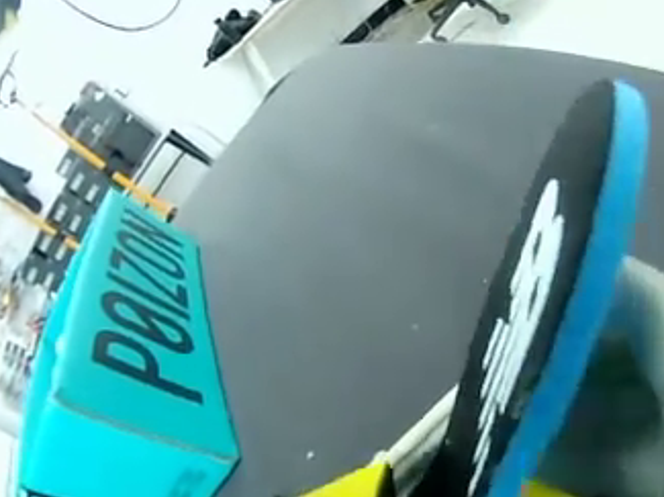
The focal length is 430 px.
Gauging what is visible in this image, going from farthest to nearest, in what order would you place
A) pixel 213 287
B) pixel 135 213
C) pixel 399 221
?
pixel 135 213 > pixel 213 287 > pixel 399 221

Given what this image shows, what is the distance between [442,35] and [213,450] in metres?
2.466

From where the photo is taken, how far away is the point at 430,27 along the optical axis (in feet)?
7.913

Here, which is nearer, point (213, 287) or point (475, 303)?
point (475, 303)

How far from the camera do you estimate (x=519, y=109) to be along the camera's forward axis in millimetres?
290

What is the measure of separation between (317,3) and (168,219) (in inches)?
71.84

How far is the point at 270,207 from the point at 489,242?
30.5cm

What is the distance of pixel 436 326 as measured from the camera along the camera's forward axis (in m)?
0.238

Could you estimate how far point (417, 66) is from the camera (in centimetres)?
45.0

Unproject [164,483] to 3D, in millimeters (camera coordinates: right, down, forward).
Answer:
(-140, 170, 279)

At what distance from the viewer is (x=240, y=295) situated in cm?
43.5

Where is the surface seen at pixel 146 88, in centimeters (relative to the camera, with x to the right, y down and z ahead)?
(-130.1, -109.3, 259.9)

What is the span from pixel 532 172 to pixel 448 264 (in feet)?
0.263

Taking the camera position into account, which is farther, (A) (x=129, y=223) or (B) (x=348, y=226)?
(A) (x=129, y=223)

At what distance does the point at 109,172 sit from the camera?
230.1 cm

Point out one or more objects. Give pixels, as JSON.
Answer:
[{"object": "insole", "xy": [556, 283]}]

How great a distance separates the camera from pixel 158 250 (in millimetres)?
515

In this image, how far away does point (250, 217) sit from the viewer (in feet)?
1.729
